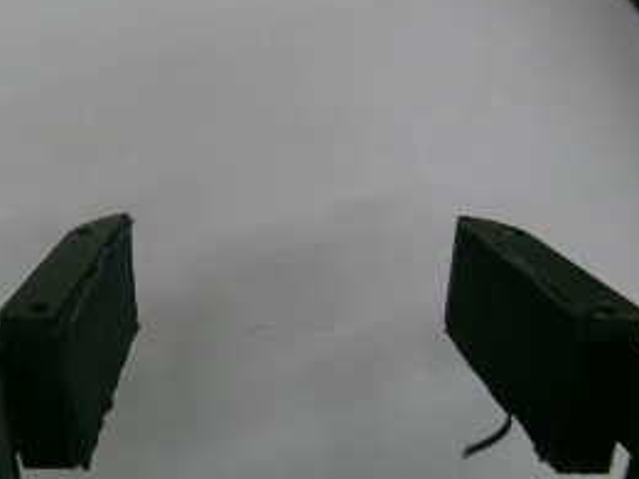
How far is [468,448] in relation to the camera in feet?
0.413

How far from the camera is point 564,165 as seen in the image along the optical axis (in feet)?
0.504

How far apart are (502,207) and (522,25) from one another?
61 mm

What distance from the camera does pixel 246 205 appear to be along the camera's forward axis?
0.136m

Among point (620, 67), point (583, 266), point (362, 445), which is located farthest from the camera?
point (620, 67)

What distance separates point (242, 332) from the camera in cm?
12.5

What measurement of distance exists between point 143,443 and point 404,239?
0.079 metres

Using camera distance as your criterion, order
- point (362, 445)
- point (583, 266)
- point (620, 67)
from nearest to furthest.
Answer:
point (362, 445), point (583, 266), point (620, 67)

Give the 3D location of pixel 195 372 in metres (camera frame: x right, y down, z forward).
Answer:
(-0.029, 0.031, 0.121)

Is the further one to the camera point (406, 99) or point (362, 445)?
point (406, 99)

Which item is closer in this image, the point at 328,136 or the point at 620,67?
the point at 328,136

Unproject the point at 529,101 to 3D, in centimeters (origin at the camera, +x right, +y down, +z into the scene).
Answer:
(5.9, -3.9, 15.9)

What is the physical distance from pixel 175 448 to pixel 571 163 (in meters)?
0.126

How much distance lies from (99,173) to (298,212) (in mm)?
53

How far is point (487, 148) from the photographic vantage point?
152mm

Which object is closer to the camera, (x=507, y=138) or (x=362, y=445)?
(x=362, y=445)

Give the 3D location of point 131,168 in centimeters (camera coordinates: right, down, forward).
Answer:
(-4.9, -1.9, 13.4)

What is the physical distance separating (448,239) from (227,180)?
0.192 feet

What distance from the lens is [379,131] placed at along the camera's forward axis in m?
0.148

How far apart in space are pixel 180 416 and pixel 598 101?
142 mm

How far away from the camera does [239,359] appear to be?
123mm

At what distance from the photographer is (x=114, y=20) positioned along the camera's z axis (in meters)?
0.147

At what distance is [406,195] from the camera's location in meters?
0.144
